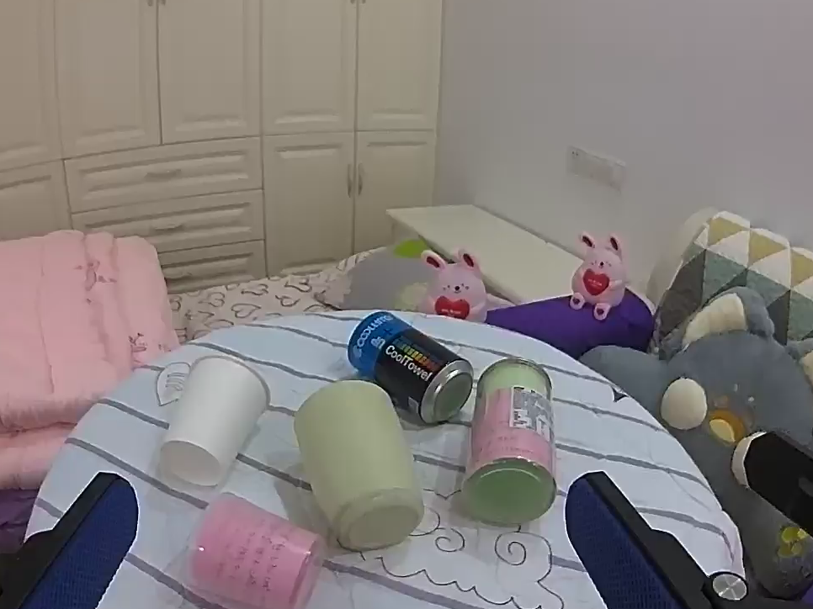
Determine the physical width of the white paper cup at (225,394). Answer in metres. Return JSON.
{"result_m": 0.058}

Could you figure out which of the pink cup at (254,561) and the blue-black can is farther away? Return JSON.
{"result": "blue-black can"}

